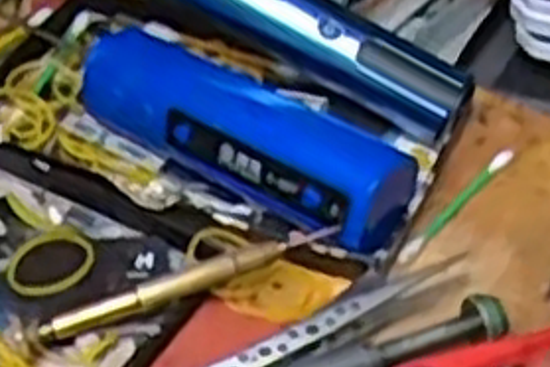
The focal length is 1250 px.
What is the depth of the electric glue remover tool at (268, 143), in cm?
45.5
